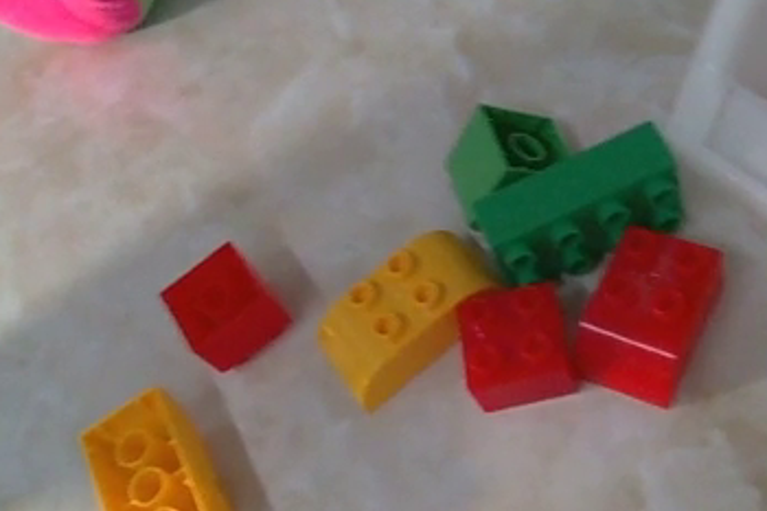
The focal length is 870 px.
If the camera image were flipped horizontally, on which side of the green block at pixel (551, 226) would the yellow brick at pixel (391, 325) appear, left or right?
Right
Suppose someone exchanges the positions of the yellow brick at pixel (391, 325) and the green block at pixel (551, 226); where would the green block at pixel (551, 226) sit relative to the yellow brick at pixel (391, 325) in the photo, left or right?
Left
